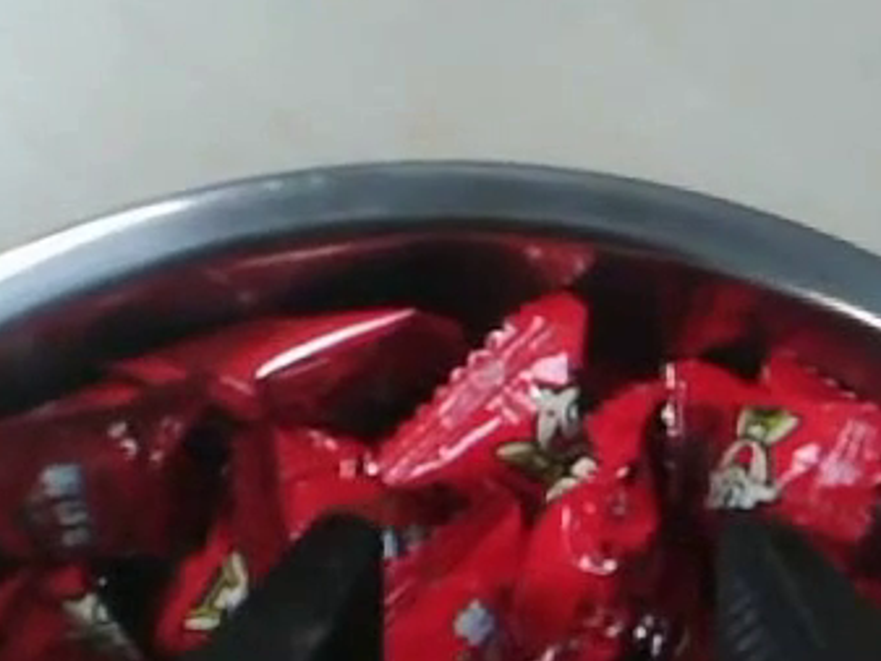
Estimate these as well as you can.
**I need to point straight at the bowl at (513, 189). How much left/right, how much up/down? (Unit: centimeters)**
Left: 0.4 cm; up: 2.9 cm.

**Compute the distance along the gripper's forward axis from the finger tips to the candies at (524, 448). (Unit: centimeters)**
3.3 cm.

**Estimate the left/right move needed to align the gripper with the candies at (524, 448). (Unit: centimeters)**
Left: 0.3 cm.

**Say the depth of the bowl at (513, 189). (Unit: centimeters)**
14.5 cm.

